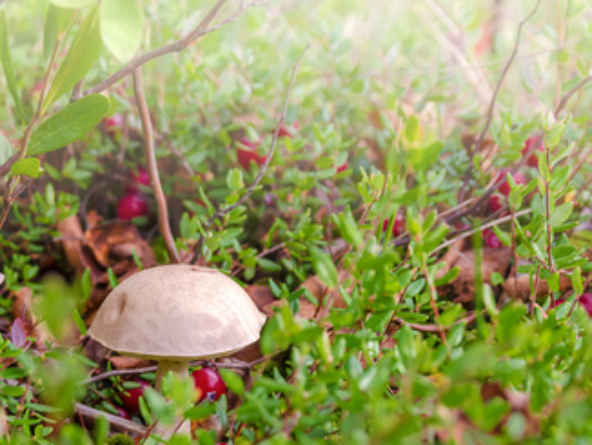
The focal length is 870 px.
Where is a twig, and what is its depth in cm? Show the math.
Position in the image: (264, 164)
Endpoints: (193, 262), (307, 46)
Span in the image = √((307 − 193)² + (262 − 46)²) = 244 px
True span ≈ 9.7 cm
Distance = focal length × true span ÷ span in the image = 870 × 9.7 ÷ 244 = 34.6 cm
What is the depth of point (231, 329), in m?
0.303
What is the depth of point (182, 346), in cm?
29.6
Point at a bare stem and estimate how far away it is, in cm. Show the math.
Position in the image: (155, 168)
Endpoints: (137, 69), (173, 262)
Span in the image = √((173 − 137)² + (262 − 69)²) = 196 px
True span ≈ 8.3 cm
Distance = focal length × true span ÷ span in the image = 870 × 8.3 ÷ 196 = 36.8 cm
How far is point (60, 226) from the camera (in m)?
0.451
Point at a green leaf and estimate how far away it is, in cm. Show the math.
Position in the image: (9, 68)
Endpoints: (0, 13), (20, 120)
Span in the image = √((20 − 0)² + (120 − 13)²) = 109 px
True span ≈ 3.5 cm
Distance = focal length × true span ÷ span in the image = 870 × 3.5 ÷ 109 = 27.9 cm
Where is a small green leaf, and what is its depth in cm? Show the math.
Position in the image: (77, 59)
Endpoints: (42, 109), (97, 9)
Span in the image = √((97 − 42)² + (109 − 9)²) = 114 px
True span ≈ 3.6 cm
Distance = focal length × true span ÷ span in the image = 870 × 3.6 ÷ 114 = 27.5 cm
